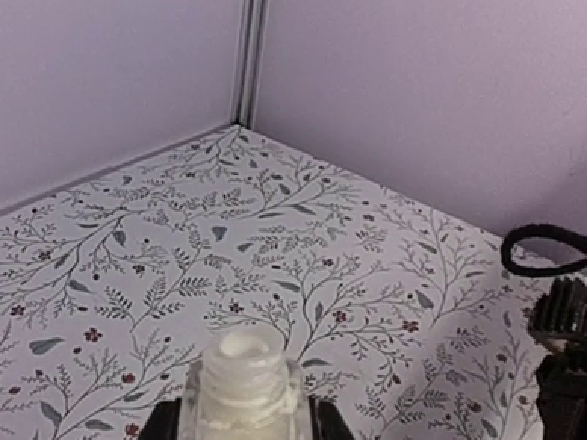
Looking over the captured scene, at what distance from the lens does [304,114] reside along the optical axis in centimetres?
88.2

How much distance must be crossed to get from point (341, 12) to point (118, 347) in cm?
60.2

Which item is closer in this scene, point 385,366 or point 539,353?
point 385,366

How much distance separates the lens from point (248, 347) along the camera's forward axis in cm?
8.3

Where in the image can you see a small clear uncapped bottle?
[245,419]

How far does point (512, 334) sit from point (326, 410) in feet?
1.679

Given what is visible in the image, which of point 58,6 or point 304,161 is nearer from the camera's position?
point 58,6

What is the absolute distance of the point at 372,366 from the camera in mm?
470

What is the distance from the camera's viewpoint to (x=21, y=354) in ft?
1.307

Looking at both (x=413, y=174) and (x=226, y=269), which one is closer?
(x=226, y=269)

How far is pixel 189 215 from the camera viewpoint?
632mm

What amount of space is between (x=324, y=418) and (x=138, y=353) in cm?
38.5

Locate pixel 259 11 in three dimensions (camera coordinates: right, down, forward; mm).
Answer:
(-55, -359, 837)

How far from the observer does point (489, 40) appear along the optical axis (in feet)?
2.178

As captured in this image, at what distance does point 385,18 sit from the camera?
0.737 metres

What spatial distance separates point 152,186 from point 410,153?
0.403 meters

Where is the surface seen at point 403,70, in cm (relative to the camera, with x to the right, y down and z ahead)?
(17.1, -22.6, 75.5)

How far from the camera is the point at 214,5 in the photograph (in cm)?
76.5
